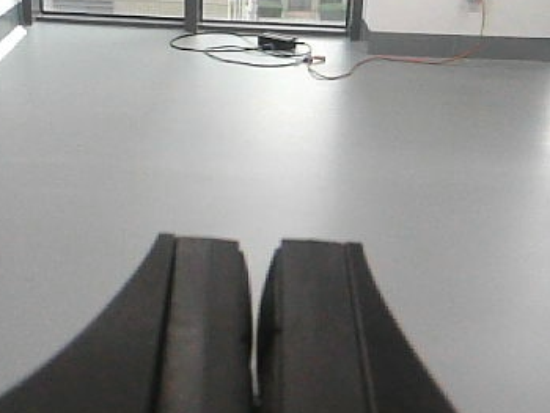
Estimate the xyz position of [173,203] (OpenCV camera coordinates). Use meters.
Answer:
(-0.273, -0.008, 2.100)

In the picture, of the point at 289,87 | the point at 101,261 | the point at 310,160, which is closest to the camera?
the point at 101,261

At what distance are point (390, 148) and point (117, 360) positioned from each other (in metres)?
2.48

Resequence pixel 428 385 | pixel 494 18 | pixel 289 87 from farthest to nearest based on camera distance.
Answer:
1. pixel 494 18
2. pixel 289 87
3. pixel 428 385

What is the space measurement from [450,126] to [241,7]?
1.45 meters

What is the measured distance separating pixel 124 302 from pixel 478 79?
329.2 centimetres

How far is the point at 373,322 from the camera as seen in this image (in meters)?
0.11

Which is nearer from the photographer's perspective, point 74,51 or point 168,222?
point 168,222

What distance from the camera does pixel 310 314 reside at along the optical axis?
10.5 centimetres

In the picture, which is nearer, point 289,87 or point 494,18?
point 289,87

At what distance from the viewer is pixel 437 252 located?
1950 millimetres

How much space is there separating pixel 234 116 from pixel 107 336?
264.1 centimetres

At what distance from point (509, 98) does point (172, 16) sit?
1.69 m

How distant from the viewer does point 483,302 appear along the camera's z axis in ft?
5.80

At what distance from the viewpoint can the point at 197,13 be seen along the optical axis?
12.032 feet

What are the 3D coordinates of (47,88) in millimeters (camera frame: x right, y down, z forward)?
(-865, -448, 2879)

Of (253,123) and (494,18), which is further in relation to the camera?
(494,18)

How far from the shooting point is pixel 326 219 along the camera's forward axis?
6.800 feet

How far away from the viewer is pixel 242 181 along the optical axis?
7.363 ft

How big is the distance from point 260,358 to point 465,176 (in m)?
2.33

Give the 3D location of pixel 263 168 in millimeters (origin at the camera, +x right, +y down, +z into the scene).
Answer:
(-31, -114, 2330)

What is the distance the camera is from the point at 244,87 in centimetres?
300.6

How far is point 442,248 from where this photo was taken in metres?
1.97
